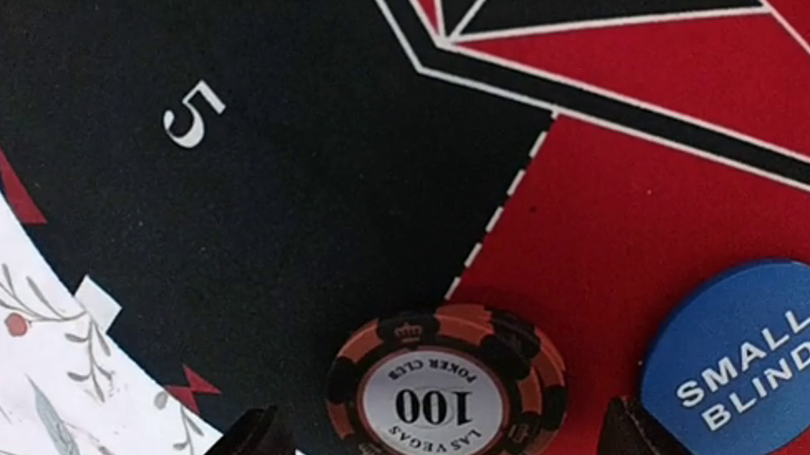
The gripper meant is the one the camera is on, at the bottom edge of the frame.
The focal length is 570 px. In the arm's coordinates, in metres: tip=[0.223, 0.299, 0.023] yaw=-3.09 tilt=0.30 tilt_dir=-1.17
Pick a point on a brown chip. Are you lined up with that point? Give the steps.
Brown chip: pixel (447, 396)
Going straight down, the gripper lands at: (443, 428)
Offset right in the image ≈ 0.000 m
Offset up in the image ≈ 0.008 m
Image right, in the arm's axes = (cos(yaw), sin(yaw)) = (cos(-3.09), sin(-3.09)) = (-0.999, -0.052)
Image up, in the arm's axes = (-sin(yaw), cos(yaw)) = (0.052, -0.999)
Move = offset right × image right + offset up × image up = 0.000 × (-0.999, -0.052) + 0.008 × (0.052, -0.999) = (0.000, -0.008) m
Goal = tip + move = (0.223, 0.299) + (0.000, -0.008) = (0.223, 0.291) m
Distance to move = √(0.000² + (-0.008)²) = 0.008 m
Lined up (within 0.02 m)? 0.008 < 0.02, so yes
